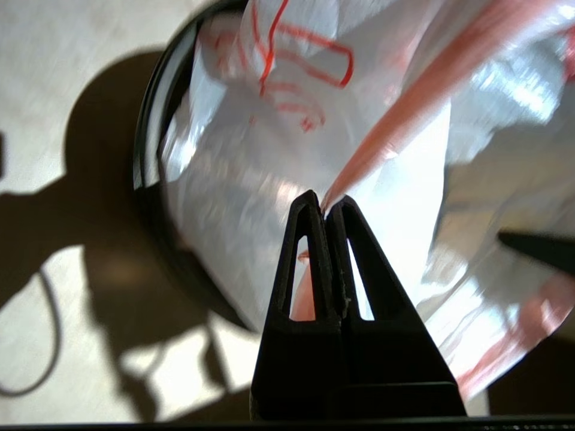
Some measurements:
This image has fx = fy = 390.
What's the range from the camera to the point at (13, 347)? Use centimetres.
41 centimetres
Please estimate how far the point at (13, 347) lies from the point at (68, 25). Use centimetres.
35 centimetres
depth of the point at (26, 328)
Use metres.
0.42 metres
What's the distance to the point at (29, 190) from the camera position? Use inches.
16 inches
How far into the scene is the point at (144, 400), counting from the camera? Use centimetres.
48 centimetres
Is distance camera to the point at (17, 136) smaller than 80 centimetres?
yes
